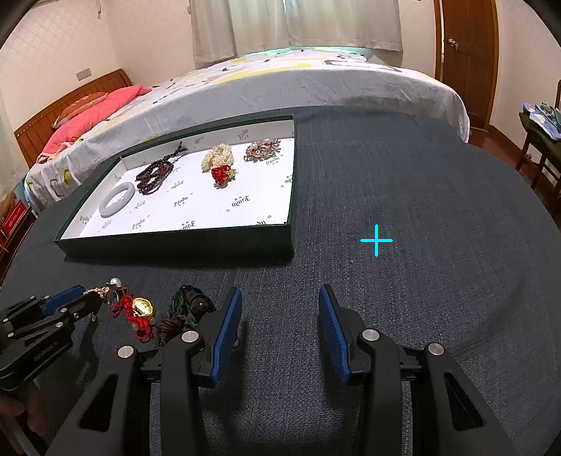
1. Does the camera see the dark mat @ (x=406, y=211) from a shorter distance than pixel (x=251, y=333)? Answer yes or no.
no
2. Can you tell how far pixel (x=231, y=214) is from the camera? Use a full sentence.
Pixel (x=231, y=214) sits 8.2 inches from the camera.
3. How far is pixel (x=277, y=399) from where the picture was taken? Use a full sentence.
Pixel (x=277, y=399) lies at roughly 3.9 inches from the camera.
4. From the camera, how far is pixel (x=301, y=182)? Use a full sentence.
Along the camera's viewing axis, pixel (x=301, y=182) is 9.2 inches out.
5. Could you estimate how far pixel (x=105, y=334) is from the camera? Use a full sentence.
The distance between the lens and pixel (x=105, y=334) is 5.3 inches.
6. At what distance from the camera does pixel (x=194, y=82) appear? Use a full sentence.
From the lens, pixel (x=194, y=82) is about 28.5 inches away.
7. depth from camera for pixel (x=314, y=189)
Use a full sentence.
Pixel (x=314, y=189) is at a depth of 8.7 inches.
